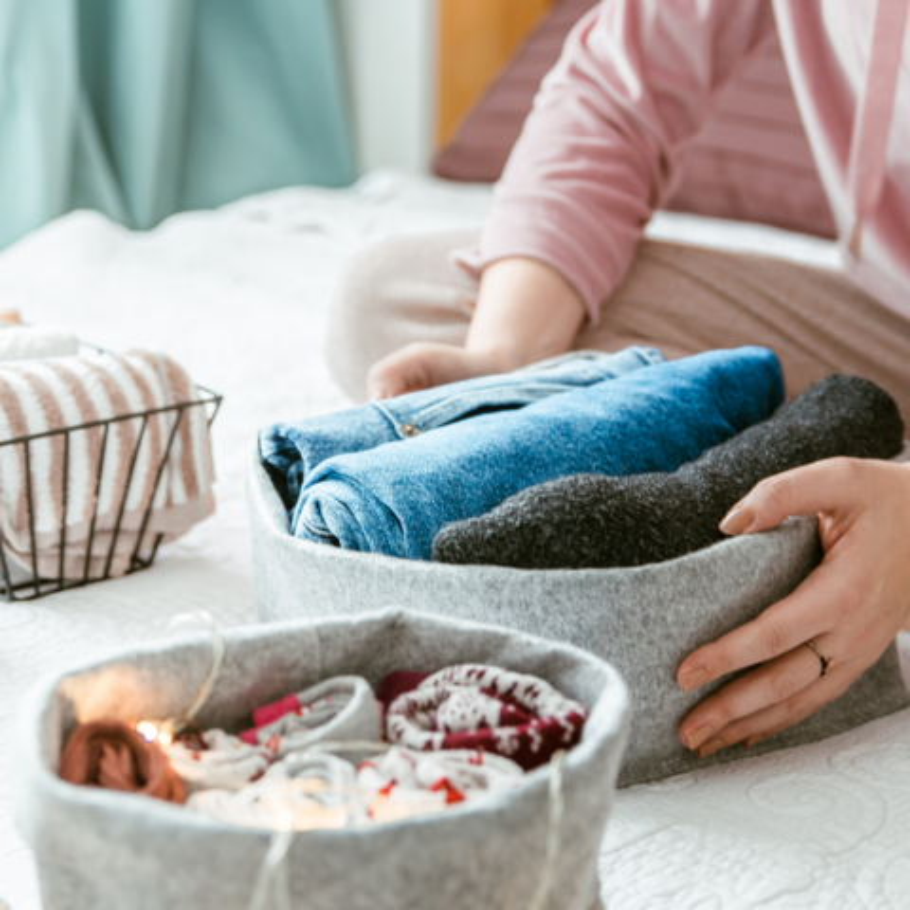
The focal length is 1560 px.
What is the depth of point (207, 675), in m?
0.647
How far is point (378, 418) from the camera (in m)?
0.928
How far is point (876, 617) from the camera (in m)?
0.851
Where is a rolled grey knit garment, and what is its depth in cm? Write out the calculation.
Position in the image: (679, 493)
Edge pixels: (440, 562), (899, 414)
Span in pixels = sqrt((899 - 440)^2 + (562 - 414)^2) = 482 px
True span: about 25.0 cm
Depth = focal length * true span / span in pixels = 1560 * 25.0 / 482 = 80.9 cm
